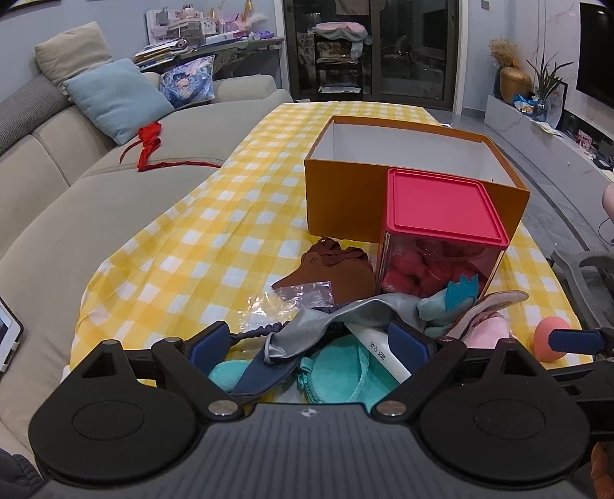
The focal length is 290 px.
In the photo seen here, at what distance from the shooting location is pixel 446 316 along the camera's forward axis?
0.211m

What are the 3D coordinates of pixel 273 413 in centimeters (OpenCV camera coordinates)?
(-0.8, 3.6, 5.8)

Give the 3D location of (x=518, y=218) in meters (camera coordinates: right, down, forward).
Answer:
(0.271, -0.049, 0.293)

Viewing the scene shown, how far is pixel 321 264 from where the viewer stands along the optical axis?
0.346m

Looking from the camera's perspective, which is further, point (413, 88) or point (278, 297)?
point (413, 88)

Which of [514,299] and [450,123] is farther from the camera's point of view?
[450,123]

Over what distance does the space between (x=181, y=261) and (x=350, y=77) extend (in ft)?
8.681

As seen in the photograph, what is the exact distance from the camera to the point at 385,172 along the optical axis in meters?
0.306

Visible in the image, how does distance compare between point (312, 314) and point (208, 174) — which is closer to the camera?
point (312, 314)

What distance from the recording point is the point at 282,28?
195.6 cm

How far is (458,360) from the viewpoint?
7.9cm

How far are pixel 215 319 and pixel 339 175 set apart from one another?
216 mm

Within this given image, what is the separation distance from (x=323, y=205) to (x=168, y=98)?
4.210ft

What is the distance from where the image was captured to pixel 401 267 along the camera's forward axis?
0.814 ft

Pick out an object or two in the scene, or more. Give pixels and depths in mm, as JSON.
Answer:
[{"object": "red lid", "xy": [441, 207], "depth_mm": 245}, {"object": "yellow-and-white checked cloth", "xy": [184, 246], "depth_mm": 397}]

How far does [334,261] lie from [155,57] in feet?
5.622

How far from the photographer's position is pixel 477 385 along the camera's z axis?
2.40 inches

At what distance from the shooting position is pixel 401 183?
28.0 centimetres
